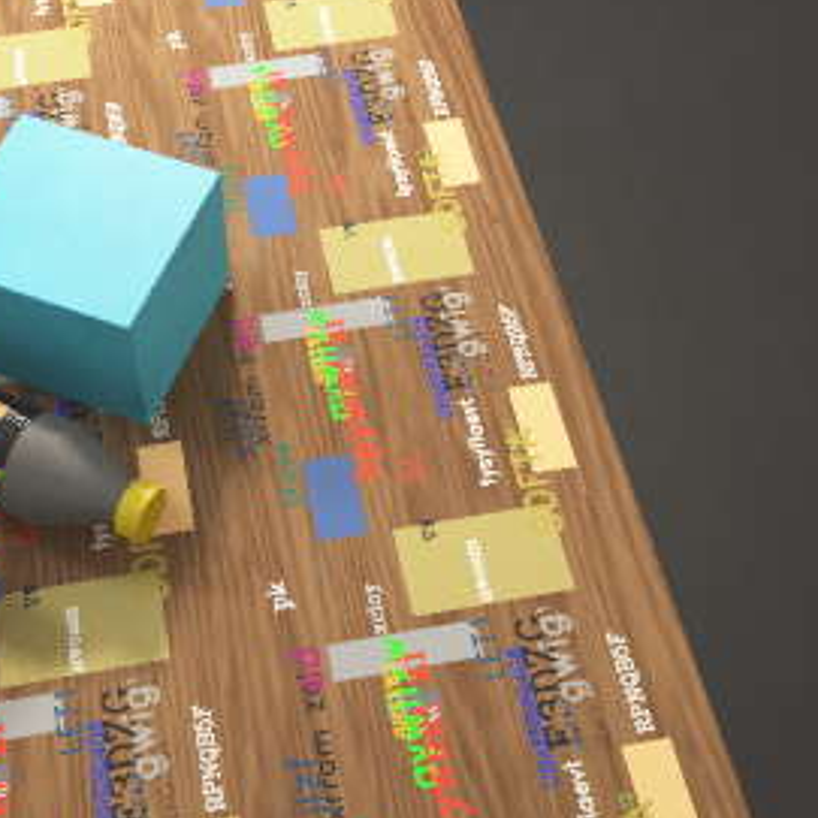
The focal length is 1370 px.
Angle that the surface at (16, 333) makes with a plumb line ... 0°
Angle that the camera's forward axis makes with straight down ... 33°
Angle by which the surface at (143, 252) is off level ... 0°
